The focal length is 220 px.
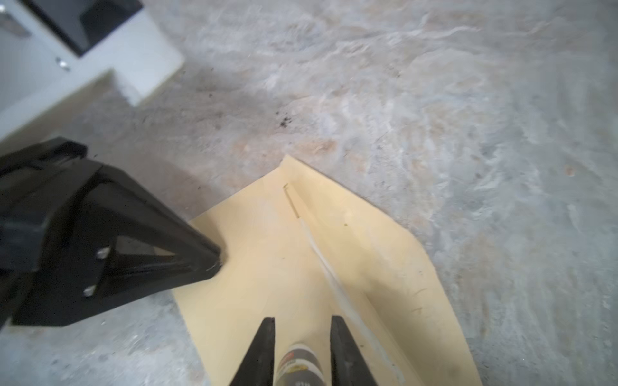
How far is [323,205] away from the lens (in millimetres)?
167

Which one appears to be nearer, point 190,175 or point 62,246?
point 62,246

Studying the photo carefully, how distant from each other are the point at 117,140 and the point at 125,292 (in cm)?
13.5

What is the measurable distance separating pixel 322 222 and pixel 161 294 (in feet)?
0.400

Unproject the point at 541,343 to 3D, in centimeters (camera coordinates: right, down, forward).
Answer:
(17.0, 8.8, 15.0)

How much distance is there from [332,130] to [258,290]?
0.143 metres

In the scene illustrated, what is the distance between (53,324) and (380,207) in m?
0.205

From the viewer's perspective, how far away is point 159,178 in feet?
0.581

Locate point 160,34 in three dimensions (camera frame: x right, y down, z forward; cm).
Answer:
(-5.6, -6.6, 8.8)

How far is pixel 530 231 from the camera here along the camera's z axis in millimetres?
177

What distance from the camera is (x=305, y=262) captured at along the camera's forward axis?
15.8 centimetres

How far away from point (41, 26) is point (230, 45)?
7.53 inches

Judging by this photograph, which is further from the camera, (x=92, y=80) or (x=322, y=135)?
(x=322, y=135)

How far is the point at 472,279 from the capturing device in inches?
6.39

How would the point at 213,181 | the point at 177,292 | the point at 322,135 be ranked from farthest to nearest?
the point at 322,135 → the point at 213,181 → the point at 177,292

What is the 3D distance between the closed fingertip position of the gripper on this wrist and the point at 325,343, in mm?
61

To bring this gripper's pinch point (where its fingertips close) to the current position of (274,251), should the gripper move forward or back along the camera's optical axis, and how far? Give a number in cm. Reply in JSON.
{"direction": "forward", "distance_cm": 6.5}

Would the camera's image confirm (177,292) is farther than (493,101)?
No

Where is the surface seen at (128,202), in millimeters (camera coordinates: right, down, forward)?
(-83, -3, 107)

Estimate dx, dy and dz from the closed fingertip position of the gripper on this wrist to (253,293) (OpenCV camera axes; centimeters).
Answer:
(-3.0, 0.4, 5.5)

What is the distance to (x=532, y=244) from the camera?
17.3 cm

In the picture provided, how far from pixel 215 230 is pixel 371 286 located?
0.119 m

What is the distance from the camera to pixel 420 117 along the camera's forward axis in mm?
210

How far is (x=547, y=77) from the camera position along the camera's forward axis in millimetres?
236

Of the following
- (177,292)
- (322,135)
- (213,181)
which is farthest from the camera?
(322,135)

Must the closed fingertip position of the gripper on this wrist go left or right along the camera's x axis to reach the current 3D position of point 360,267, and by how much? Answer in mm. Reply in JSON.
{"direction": "right", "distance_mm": 46}

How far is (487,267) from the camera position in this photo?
6.53 inches
